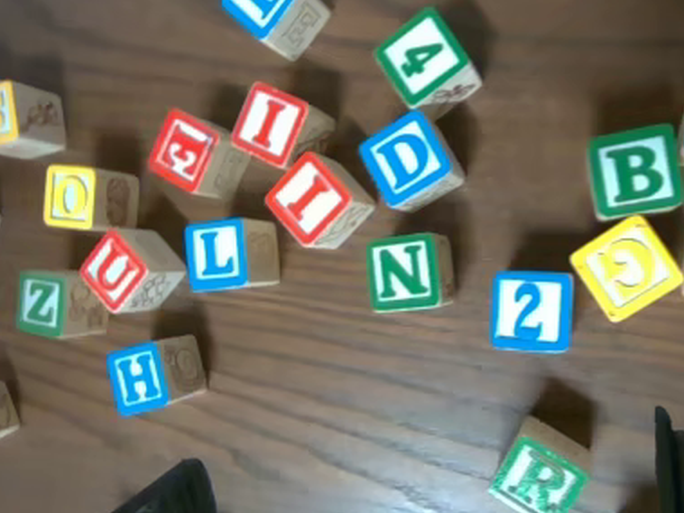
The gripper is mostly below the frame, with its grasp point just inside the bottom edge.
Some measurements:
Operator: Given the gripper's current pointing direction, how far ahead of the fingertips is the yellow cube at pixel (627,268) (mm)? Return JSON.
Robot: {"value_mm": 126}
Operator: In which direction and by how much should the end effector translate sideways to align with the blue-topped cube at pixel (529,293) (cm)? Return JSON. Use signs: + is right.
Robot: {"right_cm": 4.2}
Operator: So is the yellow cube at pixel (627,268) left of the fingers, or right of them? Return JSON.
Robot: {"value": "right"}
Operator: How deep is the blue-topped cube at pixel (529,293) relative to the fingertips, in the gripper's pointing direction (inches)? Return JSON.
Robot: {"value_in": 5.2}
